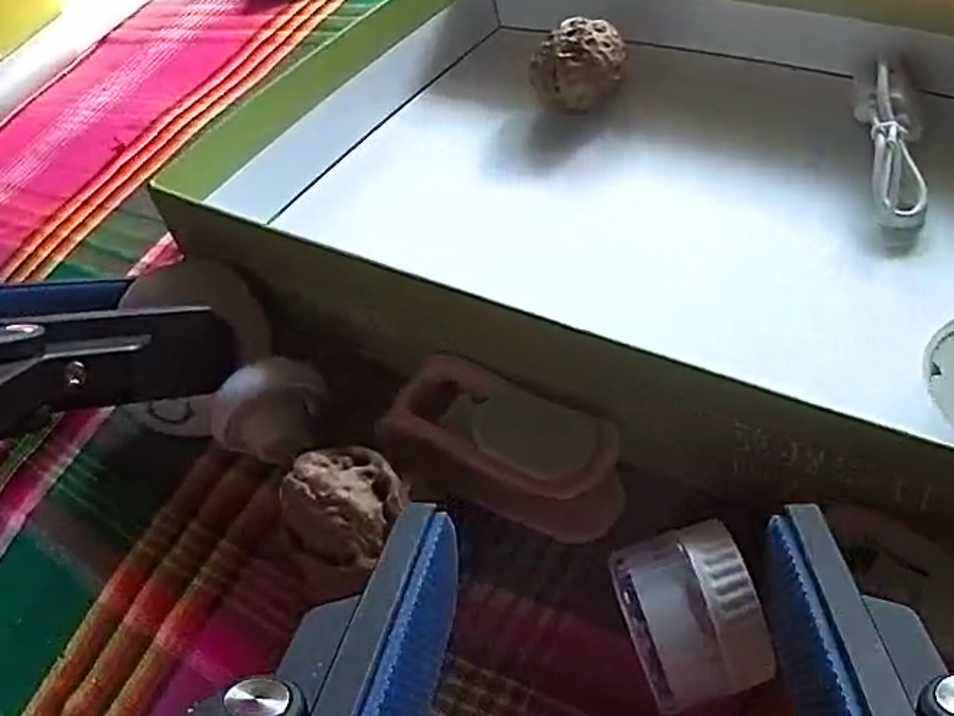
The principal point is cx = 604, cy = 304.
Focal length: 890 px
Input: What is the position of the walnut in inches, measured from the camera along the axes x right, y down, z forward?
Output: -0.2, -2.6, 9.3
